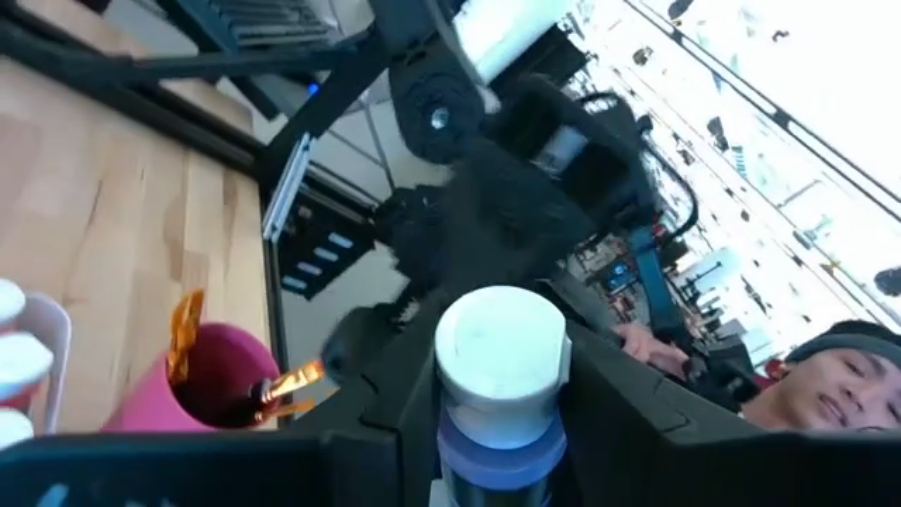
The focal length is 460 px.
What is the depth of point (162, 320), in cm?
41.4
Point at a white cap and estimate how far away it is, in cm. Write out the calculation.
Position in the image: (501, 342)
Endpoints: (491, 288), (522, 445)
Apparent size = sqrt((522 - 491)^2 + (445 - 288)^2) = 160 px
Actual size ≈ 3.3 cm
Distance = focal length * actual size / apparent size = 460 * 3.3 / 160 = 9.5 cm
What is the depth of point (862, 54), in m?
3.112
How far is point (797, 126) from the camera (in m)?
3.464
